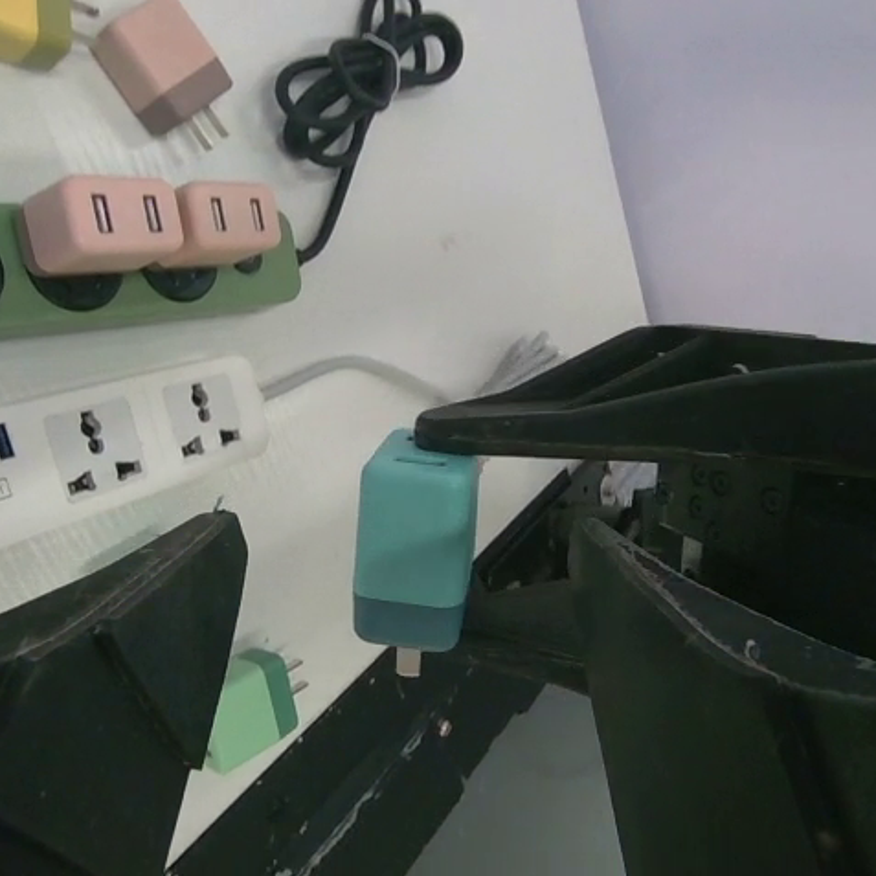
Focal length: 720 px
### Could you estimate how far the teal plug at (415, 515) is from the gripper's fingertips in each direction? Please give signed x, y, z in cm, where the axes are x right, y down, z forward.
(0.2, -0.1, 1.5)

